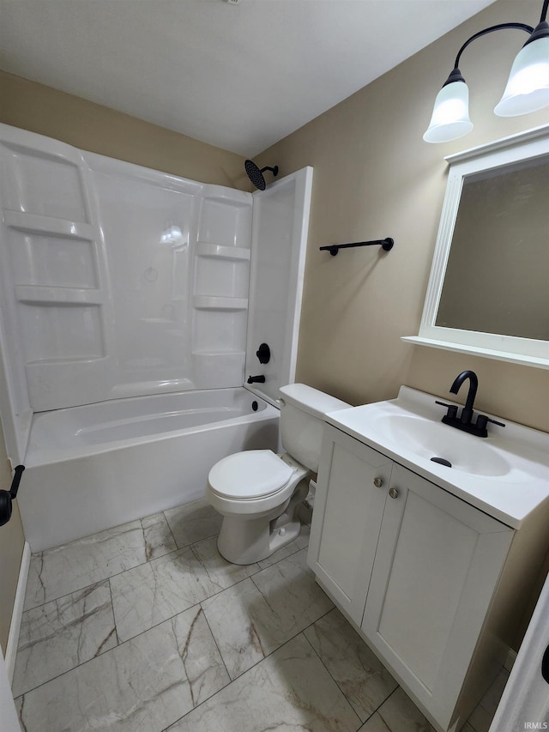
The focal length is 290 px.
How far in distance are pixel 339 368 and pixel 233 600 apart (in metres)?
1.21

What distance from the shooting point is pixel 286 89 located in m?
1.50

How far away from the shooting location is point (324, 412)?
1.36 meters

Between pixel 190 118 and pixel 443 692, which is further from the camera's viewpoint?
pixel 190 118

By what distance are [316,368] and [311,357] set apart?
0.08 meters

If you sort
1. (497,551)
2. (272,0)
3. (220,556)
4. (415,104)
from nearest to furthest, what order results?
(497,551) < (272,0) < (415,104) < (220,556)

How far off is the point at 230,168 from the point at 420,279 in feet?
5.88

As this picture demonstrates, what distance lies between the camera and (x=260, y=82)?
146cm

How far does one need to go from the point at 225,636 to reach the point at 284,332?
62.9 inches

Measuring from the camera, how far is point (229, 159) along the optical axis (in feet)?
7.32

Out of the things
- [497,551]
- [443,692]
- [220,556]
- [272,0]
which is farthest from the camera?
[220,556]

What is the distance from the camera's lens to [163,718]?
36.0 inches

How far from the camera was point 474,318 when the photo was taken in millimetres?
1094

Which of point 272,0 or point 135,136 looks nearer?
point 272,0

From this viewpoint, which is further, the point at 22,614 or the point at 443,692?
the point at 22,614

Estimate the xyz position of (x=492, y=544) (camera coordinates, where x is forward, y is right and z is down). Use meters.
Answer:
(0.68, 0.50, 0.41)

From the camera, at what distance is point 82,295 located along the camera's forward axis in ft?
6.16

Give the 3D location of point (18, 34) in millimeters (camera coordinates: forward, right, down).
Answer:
(1292, -1124, -1453)

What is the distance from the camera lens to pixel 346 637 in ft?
3.84

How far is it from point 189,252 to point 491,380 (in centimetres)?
205

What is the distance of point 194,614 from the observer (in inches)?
47.4

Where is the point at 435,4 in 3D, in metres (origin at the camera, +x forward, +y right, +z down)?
(1.02, 0.56, -1.25)

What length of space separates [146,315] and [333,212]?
1454mm
